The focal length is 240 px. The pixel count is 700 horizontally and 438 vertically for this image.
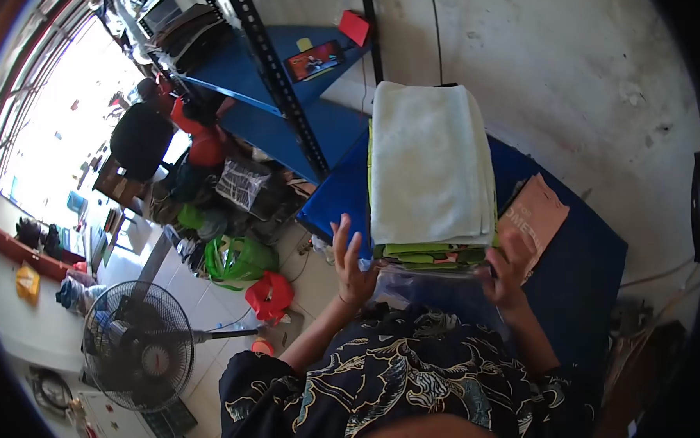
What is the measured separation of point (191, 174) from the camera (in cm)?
125.6

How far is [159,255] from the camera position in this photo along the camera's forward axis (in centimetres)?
168.5

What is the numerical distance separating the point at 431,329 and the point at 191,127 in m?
1.68

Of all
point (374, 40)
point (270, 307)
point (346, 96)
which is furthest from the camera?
point (270, 307)

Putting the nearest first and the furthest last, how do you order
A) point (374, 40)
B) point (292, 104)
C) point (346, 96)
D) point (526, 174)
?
point (292, 104) → point (374, 40) → point (526, 174) → point (346, 96)

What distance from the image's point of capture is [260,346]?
3.987 ft

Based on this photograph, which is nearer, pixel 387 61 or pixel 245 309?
pixel 387 61

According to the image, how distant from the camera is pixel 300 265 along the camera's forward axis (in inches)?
57.37

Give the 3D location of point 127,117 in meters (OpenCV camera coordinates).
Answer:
(-1.922, -0.841, 1.239)

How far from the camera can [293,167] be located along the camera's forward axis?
1095 mm

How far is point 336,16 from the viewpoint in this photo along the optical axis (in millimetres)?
593

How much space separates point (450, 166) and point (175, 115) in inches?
67.27

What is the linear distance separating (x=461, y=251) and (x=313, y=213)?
509 millimetres

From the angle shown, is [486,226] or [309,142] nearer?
[486,226]

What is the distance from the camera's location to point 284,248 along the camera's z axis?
1495mm

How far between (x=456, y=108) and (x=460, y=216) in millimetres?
176

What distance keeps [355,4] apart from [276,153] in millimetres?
801

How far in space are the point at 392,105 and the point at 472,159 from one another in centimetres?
15.5

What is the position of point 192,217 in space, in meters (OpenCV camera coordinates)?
(-0.911, 0.002, 1.182)

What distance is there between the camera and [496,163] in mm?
776

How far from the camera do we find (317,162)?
743mm

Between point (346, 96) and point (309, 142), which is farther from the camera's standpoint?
point (346, 96)

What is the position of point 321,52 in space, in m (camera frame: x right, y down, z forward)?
(-0.073, -0.437, 0.517)
